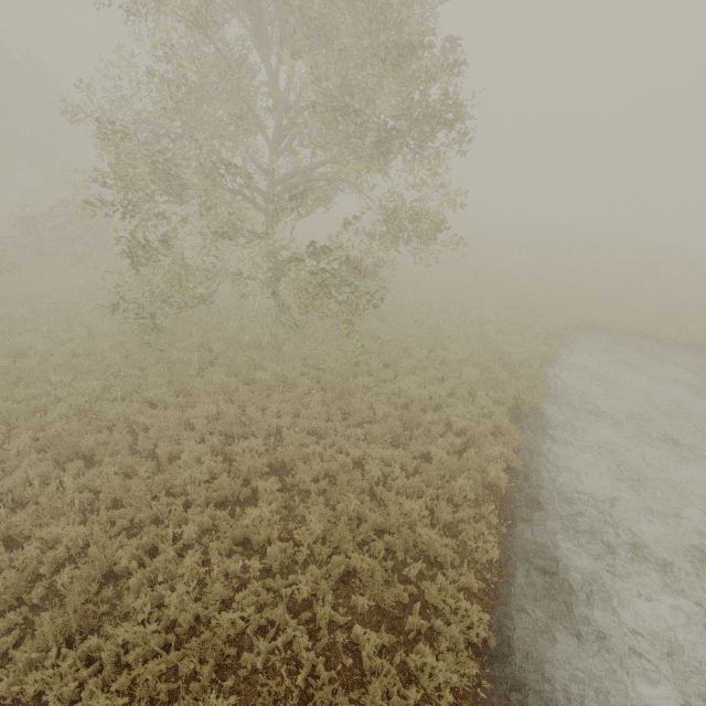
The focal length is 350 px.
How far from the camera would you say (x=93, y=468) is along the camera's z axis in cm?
786

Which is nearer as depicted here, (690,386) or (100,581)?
(100,581)

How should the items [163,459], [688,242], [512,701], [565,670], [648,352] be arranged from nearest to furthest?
[512,701] < [565,670] < [163,459] < [648,352] < [688,242]

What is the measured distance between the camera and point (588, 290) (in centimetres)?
2217

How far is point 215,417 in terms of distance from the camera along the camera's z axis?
9547mm

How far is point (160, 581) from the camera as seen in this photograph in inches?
233

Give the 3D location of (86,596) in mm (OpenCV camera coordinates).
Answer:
(-3909, 3569, 5180)

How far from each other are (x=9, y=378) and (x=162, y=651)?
903cm

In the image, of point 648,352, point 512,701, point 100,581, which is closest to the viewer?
point 512,701

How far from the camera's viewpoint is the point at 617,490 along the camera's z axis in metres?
8.64

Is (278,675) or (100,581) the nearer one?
(278,675)

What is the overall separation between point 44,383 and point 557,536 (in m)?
13.3

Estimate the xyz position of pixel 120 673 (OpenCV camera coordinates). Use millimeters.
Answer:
(-3202, 4418, 4867)

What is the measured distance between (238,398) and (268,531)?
163 inches

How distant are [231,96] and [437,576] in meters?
15.5

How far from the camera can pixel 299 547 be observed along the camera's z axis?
6.60 metres

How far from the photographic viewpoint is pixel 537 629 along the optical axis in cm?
575

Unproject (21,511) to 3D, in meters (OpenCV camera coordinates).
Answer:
(-6.09, 2.91, 6.48)

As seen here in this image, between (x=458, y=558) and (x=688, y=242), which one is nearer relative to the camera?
(x=458, y=558)

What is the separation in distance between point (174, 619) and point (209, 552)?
1.08 meters
